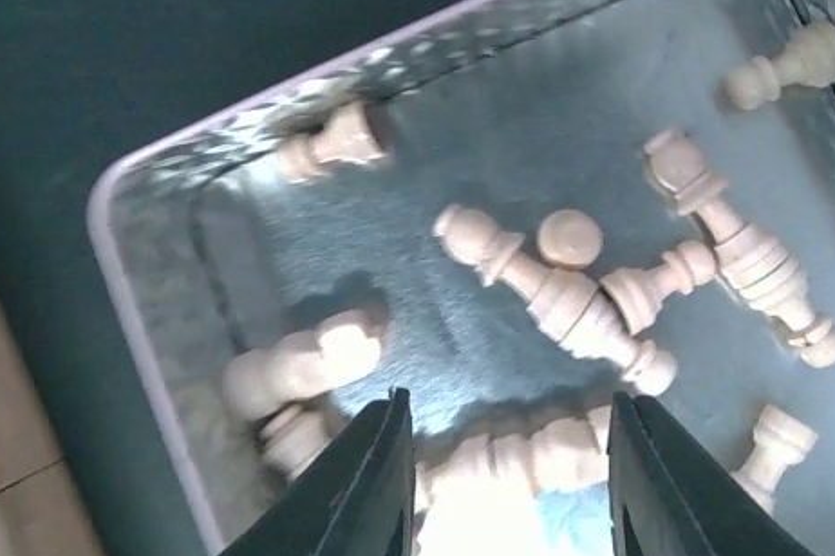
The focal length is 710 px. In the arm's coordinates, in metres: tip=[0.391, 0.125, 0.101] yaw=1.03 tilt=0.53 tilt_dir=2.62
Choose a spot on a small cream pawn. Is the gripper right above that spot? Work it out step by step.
Small cream pawn: pixel (812, 60)
Going straight down, the gripper lands at: (513, 346)
Gap right in the picture ≈ 0.073 m
Gap up in the picture ≈ 0.069 m
Picture right, in the arm's axes = (cos(yaw), sin(yaw)) = (cos(1.03), sin(1.03)) = (0.515, 0.857)
Picture up, in the arm's axes = (-sin(yaw), cos(yaw)) = (-0.857, 0.515)
Move = gap right × picture right + gap up × picture up = 0.073 × (0.515, 0.857) + 0.069 × (-0.857, 0.515) = (-0.022, 0.098) m
New position = tip + move = (0.391, 0.125) + (-0.022, 0.098) = (0.369, 0.223) m
Length of the move = √((-0.022)² + 0.098²) = 0.100 m
Lined up (within 0.02 m)? 0.100 ≥ 0.02, so no
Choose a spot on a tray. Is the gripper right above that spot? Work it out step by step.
Tray: pixel (523, 98)
Going straight down, the gripper lands at: (513, 346)
Gap right in the picture ≈ 0.004 m
Gap up in the picture ≈ 0.064 m
Picture right, in the arm's axes = (cos(yaw), sin(yaw)) = (cos(1.03), sin(1.03)) = (0.515, 0.857)
Picture up, in the arm's axes = (-sin(yaw), cos(yaw)) = (-0.857, 0.515)
Move = gap right × picture right + gap up × picture up = 0.004 × (0.515, 0.857) + 0.064 × (-0.857, 0.515) = (-0.053, 0.036) m
New position = tip + move = (0.391, 0.125) + (-0.053, 0.036) = (0.338, 0.161) m
Length of the move = √((-0.053)² + 0.036²) = 0.064 m
Lined up (within 0.02 m)? 0.064 ≥ 0.02, so no
